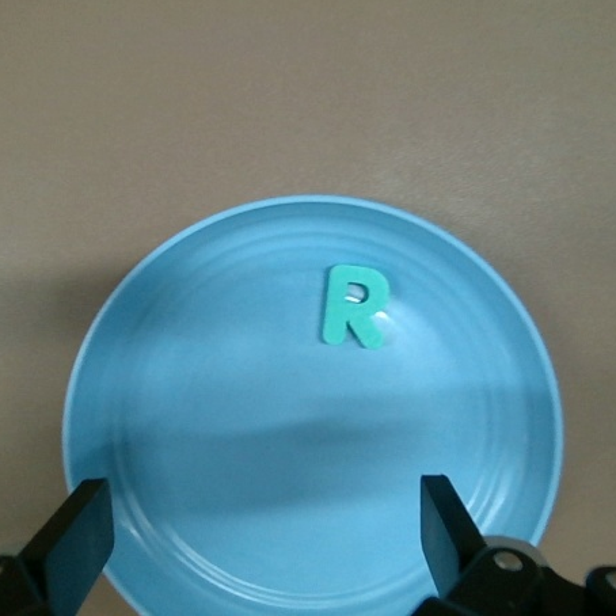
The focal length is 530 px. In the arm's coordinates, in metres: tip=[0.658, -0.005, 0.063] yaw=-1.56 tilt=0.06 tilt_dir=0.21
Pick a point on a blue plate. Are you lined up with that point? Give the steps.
Blue plate: at (263, 449)
Where the gripper would land: (276, 423)
Error right in the image ≈ -0.006 m
Error up in the image ≈ -0.012 m
Image right, in the arm's axes = (cos(yaw), sin(yaw)) = (cos(-1.56), sin(-1.56)) = (0.011, -1.000)
Image up, in the arm's axes = (-sin(yaw), cos(yaw)) = (1.000, 0.011)
Move = error right × image right + error up × image up = -0.006 × (0.011, -1.000) + (-0.012) × (1.000, 0.011) = (-0.012, 0.006) m
Target = tip + move = (0.658, -0.005) + (-0.012, 0.006) = (0.646, 0.001) m
Distance to move = √((-0.012)² + 0.006²) = 0.013 m
Lined up (within 0.02 m)? 0.013 < 0.02, so yes
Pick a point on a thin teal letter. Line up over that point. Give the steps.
Thin teal letter: at (345, 311)
Where the gripper would land: (276, 423)
Error right in the image ≈ 0.030 m
Error up in the image ≈ 0.048 m
Image right, in the arm's axes = (cos(yaw), sin(yaw)) = (cos(-1.56), sin(-1.56)) = (0.011, -1.000)
Image up, in the arm's axes = (-sin(yaw), cos(yaw)) = (1.000, 0.011)
Move = error right × image right + error up × image up = 0.030 × (0.011, -1.000) + 0.048 × (1.000, 0.011) = (0.048, -0.029) m
Target = tip + move = (0.658, -0.005) + (0.048, -0.029) = (0.706, -0.034) m
Distance to move = √(0.048² + (-0.029)²) = 0.056 m
Lined up to begin with (within 0.02 m)? 0.056 ≥ 0.02, so no
